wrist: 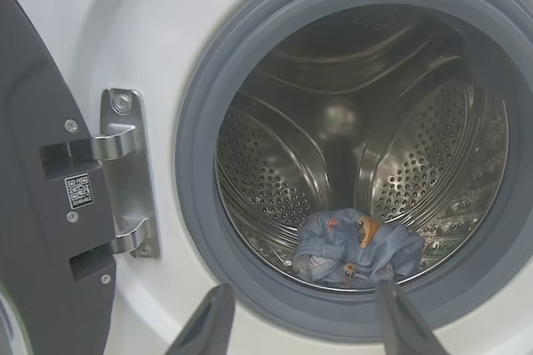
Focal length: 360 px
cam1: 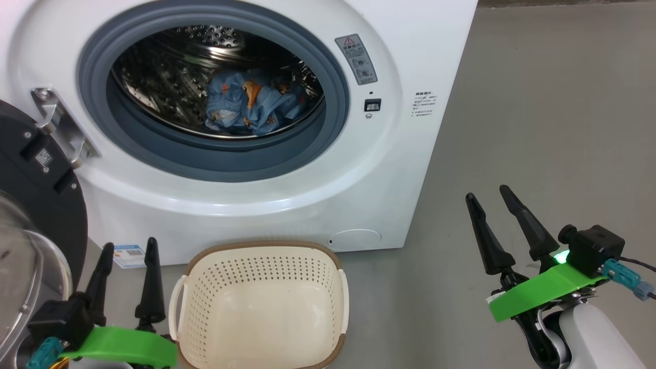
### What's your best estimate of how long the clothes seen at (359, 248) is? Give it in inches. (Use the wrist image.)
6.1

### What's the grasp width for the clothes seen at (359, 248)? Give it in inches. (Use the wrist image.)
3.6

